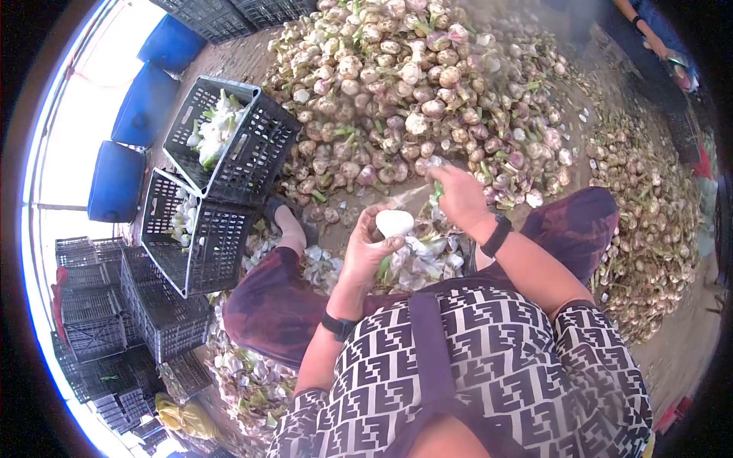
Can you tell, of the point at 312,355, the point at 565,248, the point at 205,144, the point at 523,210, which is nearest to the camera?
the point at 312,355

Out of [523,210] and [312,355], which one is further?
[523,210]

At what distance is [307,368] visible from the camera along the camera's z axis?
30.6cm

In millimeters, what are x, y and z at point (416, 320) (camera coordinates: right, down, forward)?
(45, 106, 251)

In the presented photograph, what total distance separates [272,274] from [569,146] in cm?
104.0

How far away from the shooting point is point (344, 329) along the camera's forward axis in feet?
1.03

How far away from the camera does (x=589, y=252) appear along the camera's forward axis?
0.30m

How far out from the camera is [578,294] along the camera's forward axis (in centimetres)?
22.9

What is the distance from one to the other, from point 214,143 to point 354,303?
626 millimetres

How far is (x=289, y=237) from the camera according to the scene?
61.2 cm

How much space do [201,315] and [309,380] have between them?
0.67 m

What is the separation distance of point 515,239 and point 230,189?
0.63 m

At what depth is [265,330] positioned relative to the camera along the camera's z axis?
0.32 meters

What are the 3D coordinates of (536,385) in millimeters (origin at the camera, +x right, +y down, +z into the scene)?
(127, 127, 121)

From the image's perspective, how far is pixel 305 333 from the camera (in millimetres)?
345

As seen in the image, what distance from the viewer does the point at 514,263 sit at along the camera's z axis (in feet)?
1.00

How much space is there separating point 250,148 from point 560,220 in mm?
718

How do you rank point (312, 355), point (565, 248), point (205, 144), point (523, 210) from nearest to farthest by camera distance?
point (312, 355) < point (565, 248) < point (205, 144) < point (523, 210)

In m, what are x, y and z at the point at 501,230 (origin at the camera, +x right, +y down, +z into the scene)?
(0.179, 0.004, 0.305)

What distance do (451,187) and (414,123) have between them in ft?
1.02

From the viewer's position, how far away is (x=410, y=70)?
0.47m
